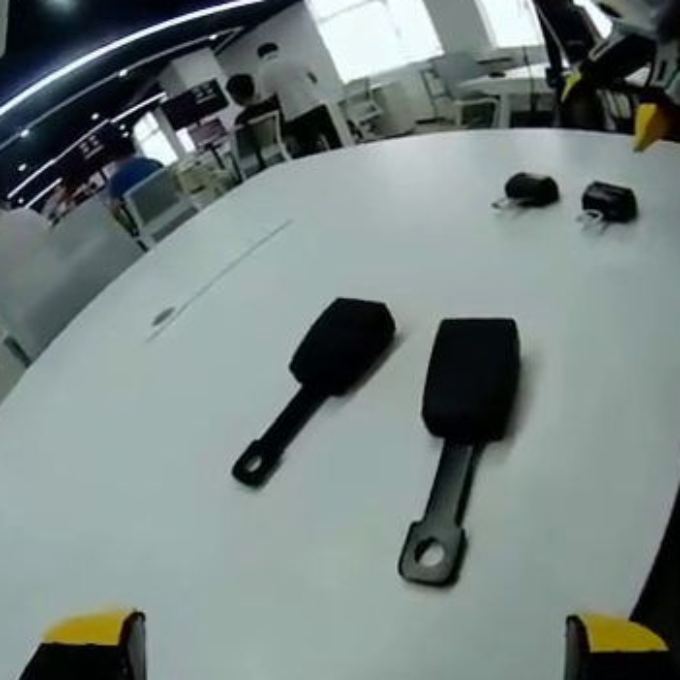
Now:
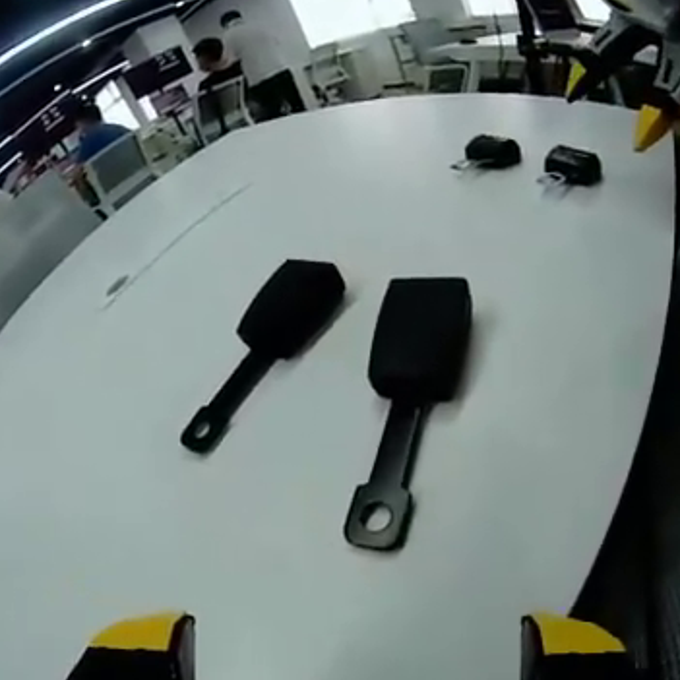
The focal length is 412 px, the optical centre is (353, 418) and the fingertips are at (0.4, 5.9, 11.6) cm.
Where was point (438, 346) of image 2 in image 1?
[488, 386]
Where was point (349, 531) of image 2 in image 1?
[403, 567]
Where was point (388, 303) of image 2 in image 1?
[439, 343]
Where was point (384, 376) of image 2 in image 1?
[437, 415]
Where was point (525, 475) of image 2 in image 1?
[574, 512]
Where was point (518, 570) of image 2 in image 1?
[566, 605]
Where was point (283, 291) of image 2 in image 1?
[334, 329]
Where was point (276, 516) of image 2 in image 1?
[328, 550]
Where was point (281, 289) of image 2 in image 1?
[332, 327]
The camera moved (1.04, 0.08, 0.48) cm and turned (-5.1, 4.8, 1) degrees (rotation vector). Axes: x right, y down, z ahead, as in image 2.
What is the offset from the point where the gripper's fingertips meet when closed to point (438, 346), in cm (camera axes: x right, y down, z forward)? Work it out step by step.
Match in image 1: (488, 386)
Lens distortion: too large to triangulate
Depth ~ 20.6 cm
Right of the camera ~ 4.4 cm
Down from the camera ~ -3.7 cm
From the fingertips = (right, down, depth) - fingertips = (4.4, -3.7, 20.6) - (0.4, 5.9, 11.6) = (4.0, -9.6, 9.0) cm
Between the fingers? no
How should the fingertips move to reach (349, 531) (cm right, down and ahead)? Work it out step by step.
Match in image 1: (403, 567)
Lens distortion: too large to triangulate
Depth ~ 18.9 cm
Right of the camera = (x - centre x) * depth / focal length = (349 - 353) * 18.9 / 412 = -0.2 cm
Down from the camera = (y - centre y) * depth / focal length = (531 - 418) * 18.9 / 412 = 5.2 cm
From the fingertips = (right, down, depth) - fingertips = (-0.2, 5.2, 18.9) - (0.4, 5.9, 11.6) = (-0.6, -0.7, 7.3) cm
Between the fingers? no
